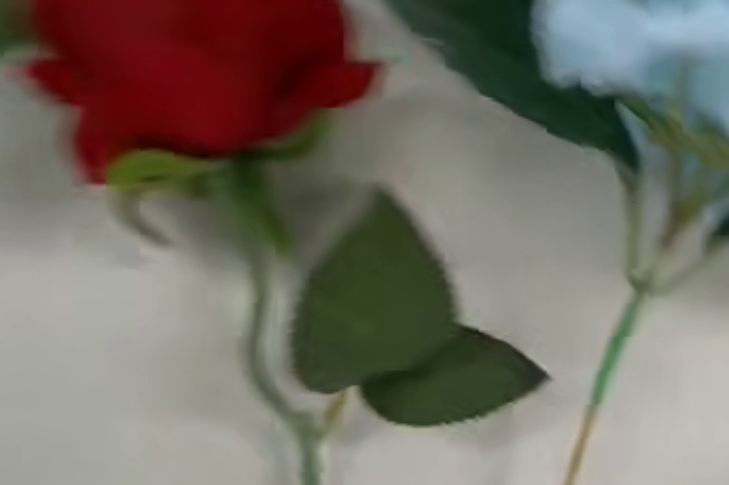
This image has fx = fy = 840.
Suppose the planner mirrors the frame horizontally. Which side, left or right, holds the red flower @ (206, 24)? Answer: Right.
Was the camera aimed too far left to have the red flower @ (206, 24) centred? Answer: No.
